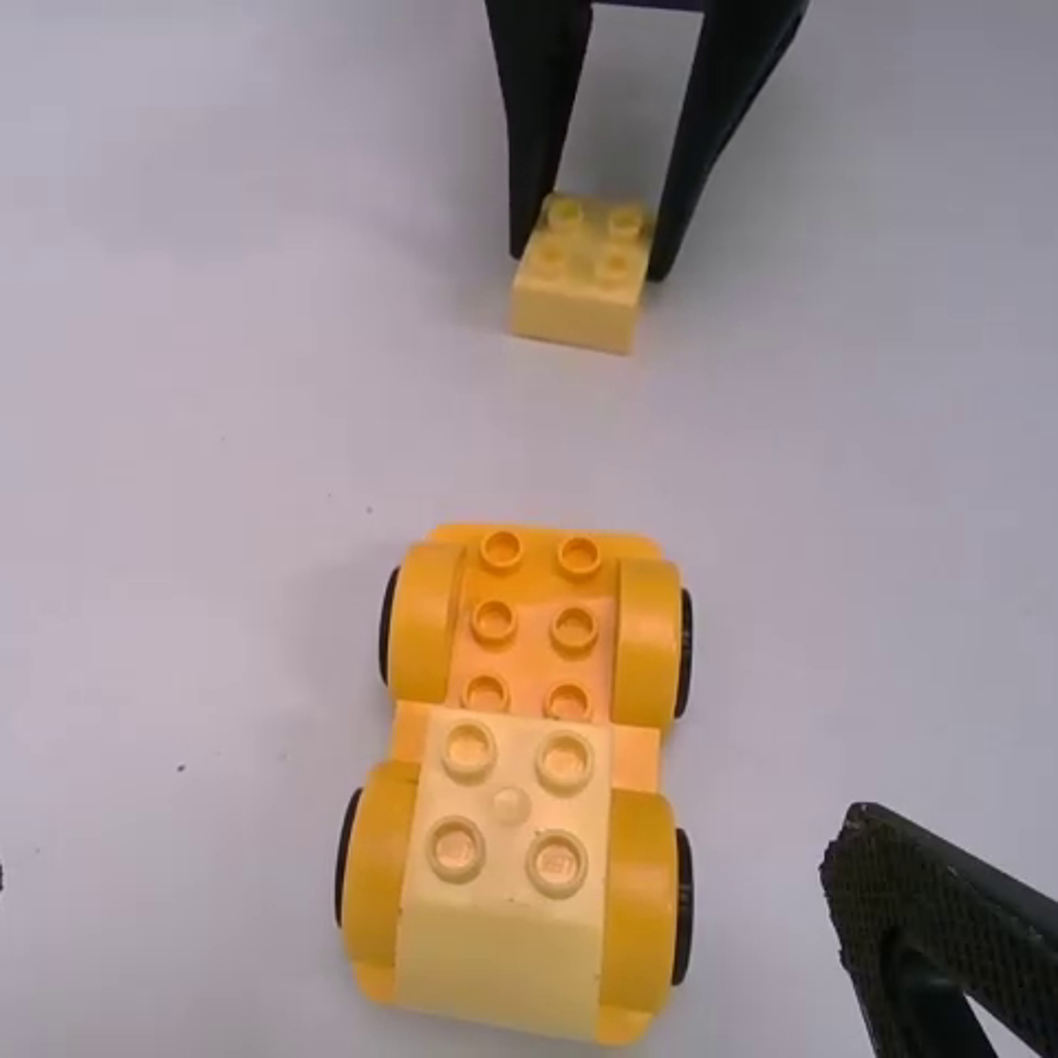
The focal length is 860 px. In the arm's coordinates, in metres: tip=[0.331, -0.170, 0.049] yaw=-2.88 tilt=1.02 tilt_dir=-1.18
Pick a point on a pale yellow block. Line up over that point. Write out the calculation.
Pale yellow block: at (505, 957)
Spot straight below the gripper: (464, 910)
Error right in the picture ~ 0.005 m
Error up in the picture ~ -0.007 m
Picture right, in the arm's axes = (cos(yaw), sin(yaw)) = (cos(-2.88), sin(-2.88)) = (-0.966, -0.259)
Picture up, in the arm's axes = (-sin(yaw), cos(yaw)) = (0.259, -0.966)
Move = error right * picture right + error up * picture up = 0.005 * (-0.966, -0.259) + (-0.007) * (0.259, -0.966) = (-0.007, 0.005) m
Goal = tip + move = (0.331, -0.170) + (-0.007, 0.005) = (0.324, -0.165) m
Length of the move = sqrt((-0.007)**2 + 0.005**2) = 0.009 m
Lined up before the move (within 0.02 m)? 0.009 < 0.02, so yes
